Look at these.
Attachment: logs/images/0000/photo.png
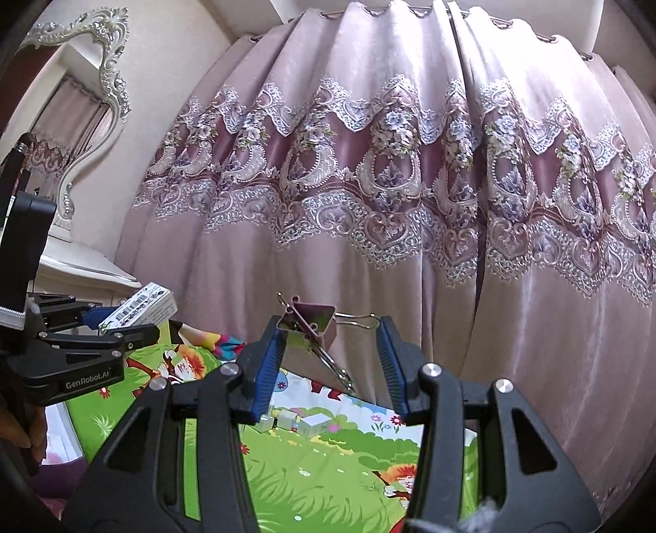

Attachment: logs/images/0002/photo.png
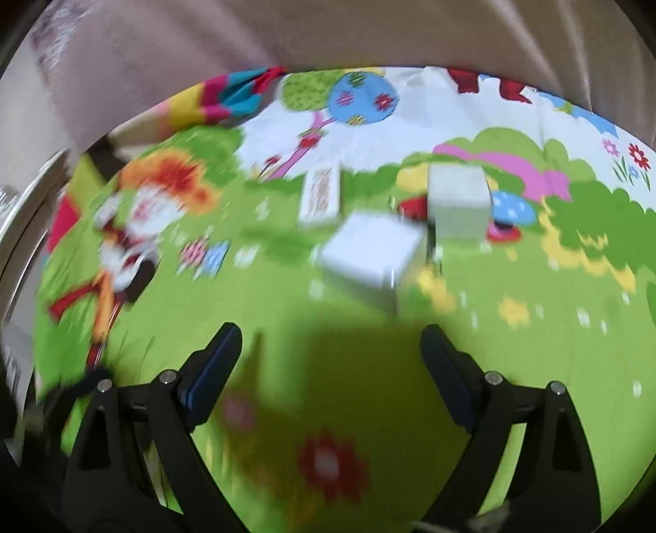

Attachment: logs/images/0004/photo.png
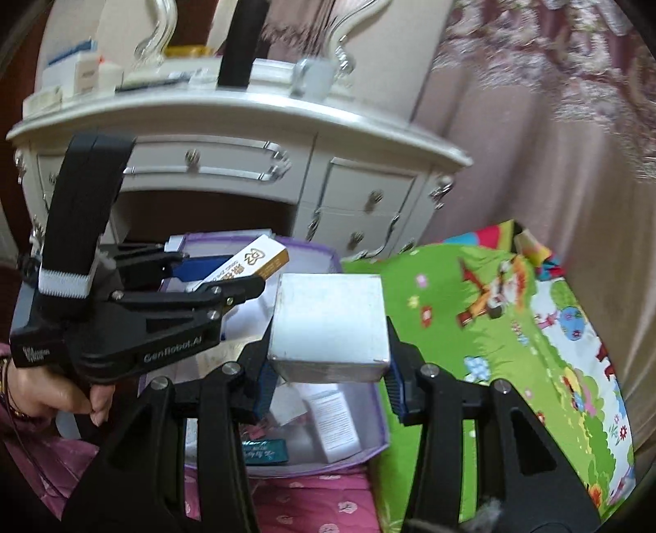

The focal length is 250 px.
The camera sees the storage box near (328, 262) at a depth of 40.8 cm.
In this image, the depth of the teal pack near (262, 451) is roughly 21.8 cm.
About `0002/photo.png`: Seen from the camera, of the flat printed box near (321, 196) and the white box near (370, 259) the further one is the flat printed box.
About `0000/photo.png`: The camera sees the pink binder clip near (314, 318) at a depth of 12.8 cm.
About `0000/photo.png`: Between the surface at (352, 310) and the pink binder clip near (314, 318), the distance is 56.5 cm.
